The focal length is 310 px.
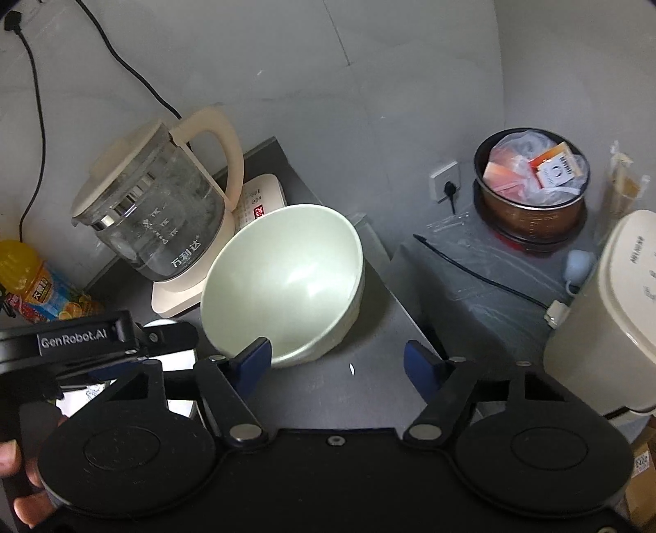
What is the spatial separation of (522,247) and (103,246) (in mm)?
738

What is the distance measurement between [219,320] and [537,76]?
0.725 metres

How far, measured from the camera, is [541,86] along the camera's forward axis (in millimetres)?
449

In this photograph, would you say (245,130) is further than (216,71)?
Yes

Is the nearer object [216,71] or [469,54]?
[216,71]

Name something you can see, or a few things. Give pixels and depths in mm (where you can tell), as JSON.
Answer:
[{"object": "brown pot", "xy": [532, 204], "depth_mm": 412}, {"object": "white appliance", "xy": [611, 311]}, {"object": "bowl", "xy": [282, 287], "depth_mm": 301}]

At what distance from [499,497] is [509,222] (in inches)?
20.77

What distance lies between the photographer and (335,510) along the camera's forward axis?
3.7cm

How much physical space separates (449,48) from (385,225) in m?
0.428

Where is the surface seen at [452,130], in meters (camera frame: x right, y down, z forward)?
(0.259, -0.313, 0.593)

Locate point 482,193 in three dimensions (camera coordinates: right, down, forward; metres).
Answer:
(0.273, -0.144, 0.512)

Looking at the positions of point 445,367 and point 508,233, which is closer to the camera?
point 445,367

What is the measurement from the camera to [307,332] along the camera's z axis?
283mm

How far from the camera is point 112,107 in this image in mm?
286

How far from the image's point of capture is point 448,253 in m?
0.554

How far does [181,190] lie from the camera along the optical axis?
0.912 feet

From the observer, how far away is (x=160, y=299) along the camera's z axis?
352 millimetres

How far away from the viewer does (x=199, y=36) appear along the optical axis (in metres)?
0.284
